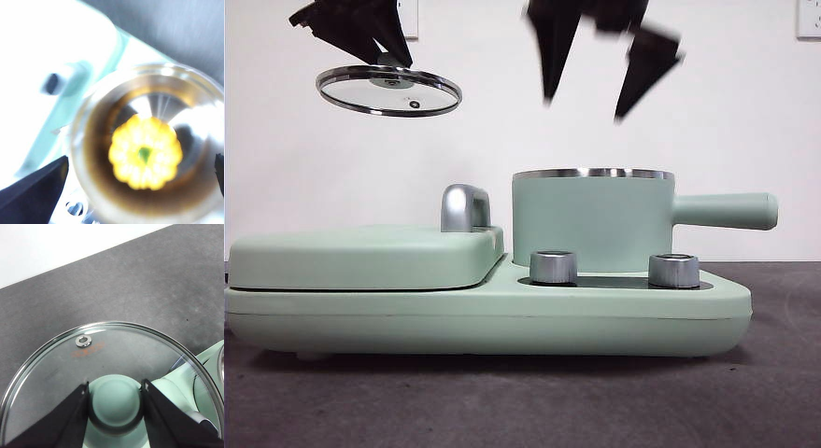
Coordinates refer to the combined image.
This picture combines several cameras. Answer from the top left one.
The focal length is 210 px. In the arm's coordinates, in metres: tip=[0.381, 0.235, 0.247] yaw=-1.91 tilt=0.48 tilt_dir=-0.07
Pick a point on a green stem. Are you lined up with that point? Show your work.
Green stem: at (145, 152)
Spot straight below the gripper: (154, 147)
Offset right in the image ≈ -0.010 m
Offset up in the image ≈ -0.006 m
Image right, in the arm's axes = (cos(yaw), sin(yaw)) = (cos(-1.91), sin(-1.91)) = (-0.333, -0.943)
Image up, in the arm's axes = (-sin(yaw), cos(yaw)) = (0.943, -0.333)
Move = offset right * image right + offset up * image up = -0.010 * (-0.333, -0.943) + (-0.006) * (0.943, -0.333) = (-0.002, 0.011) m
New position = tip + move = (0.381, 0.235) + (-0.002, 0.011) = (0.379, 0.246) m
Distance to move = sqrt((-0.002)^2 + 0.011^2) = 0.011 m
Lined up (within 0.02 m)? 0.011 < 0.02, so yes
